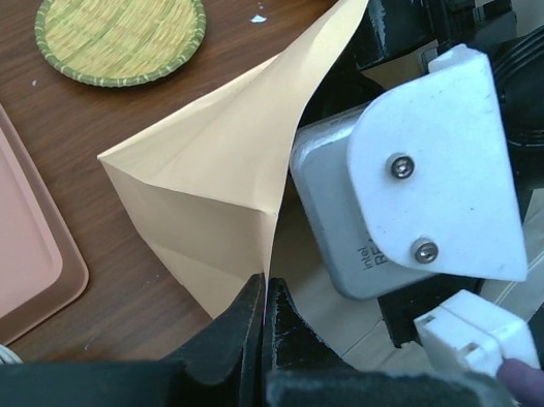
Length of the straight line joining the point at (413,239) and the point at (470,95)?
1: 1cm
2: 3cm
2
How far back from the lens is the point at (354,316)?
1: 75cm
2: 34cm
2
What depth does the camera see the point at (192,2) at?
1: 187cm
2: 118cm
3: 75cm
4: 47cm
4
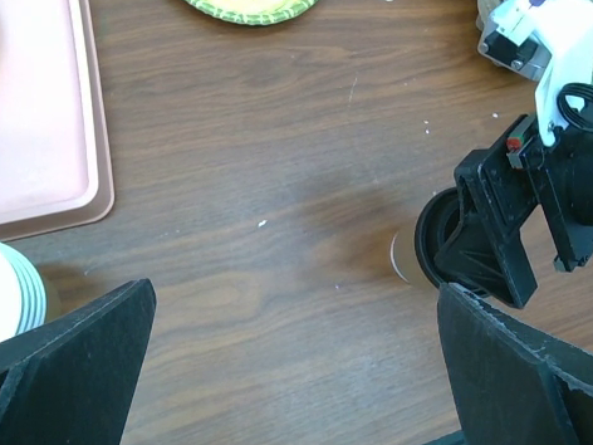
Length of the straight line joining the point at (83,360) and the point at (390,176)?
1: 24cm
2: 40cm
2
How far back from the lens is the point at (273,285)?
1: 20cm
2: 44cm
2
What depth does the camera see the point at (483,440) at?
1: 22cm
2: 47cm
3: 11cm
3
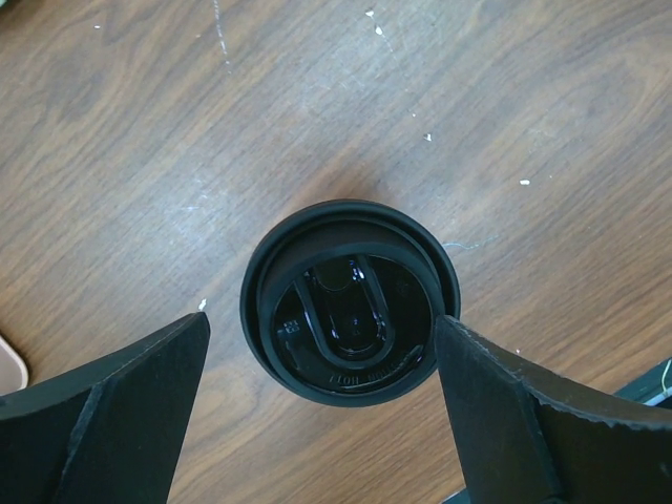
Length of the straight line joining the point at (131,27) and the point at (638,213)?
1: 32cm
2: 150cm
3: 326cm
4: 69cm
1
How far back from the lens is the point at (638,213)?
1: 14cm
2: 25cm
2
What depth does the camera see the point at (422,269) at?
1: 10cm
2: 15cm
3: 23cm
2
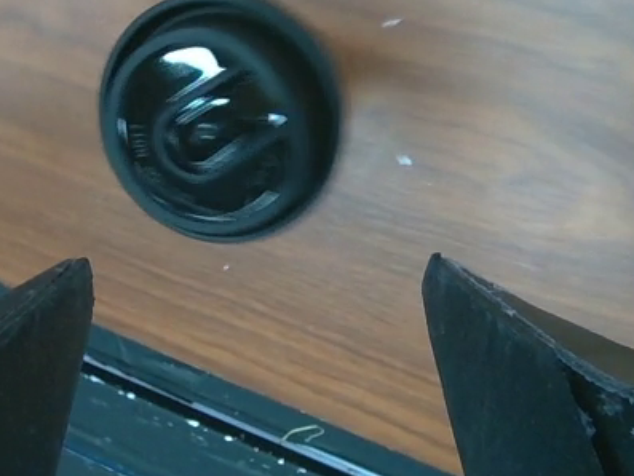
Length of the straight line joining the point at (122,390) and the point at (47,339)?
1: 15cm
2: 99cm
3: 29cm
4: 53cm
3
How far back from the lens is the point at (471,59)?
1: 18cm
2: 28cm
3: 12cm
2
What depth does the camera see the point at (232,428) at?
1: 21cm
2: 39cm
2
